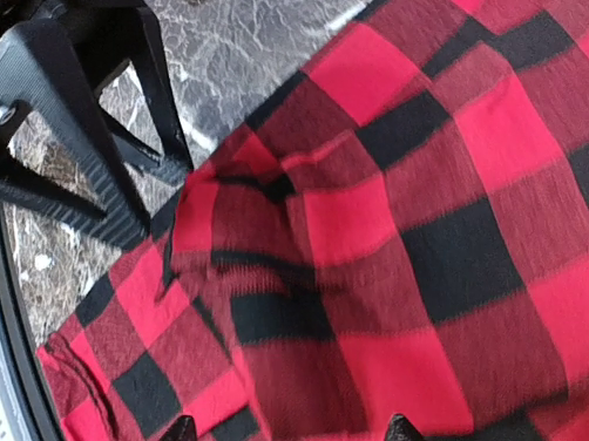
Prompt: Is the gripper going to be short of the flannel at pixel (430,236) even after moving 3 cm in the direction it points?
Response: yes

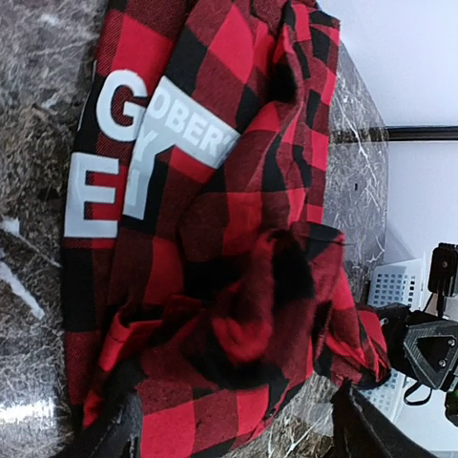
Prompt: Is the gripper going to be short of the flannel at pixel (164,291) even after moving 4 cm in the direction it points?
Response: yes

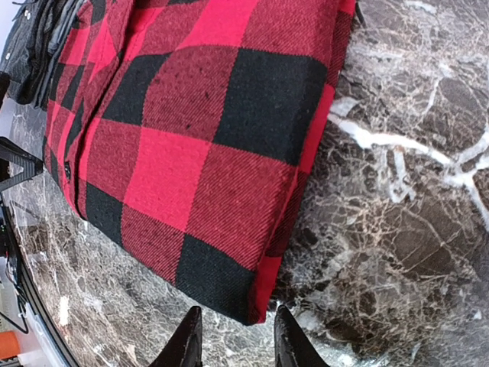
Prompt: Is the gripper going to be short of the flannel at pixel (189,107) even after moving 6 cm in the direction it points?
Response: no

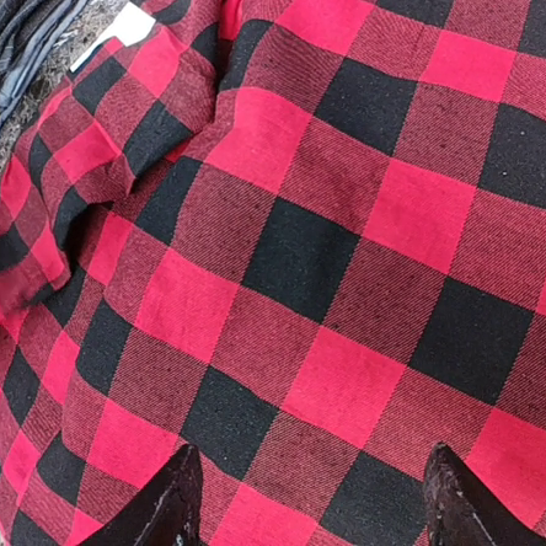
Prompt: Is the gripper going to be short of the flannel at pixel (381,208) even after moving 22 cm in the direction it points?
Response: no

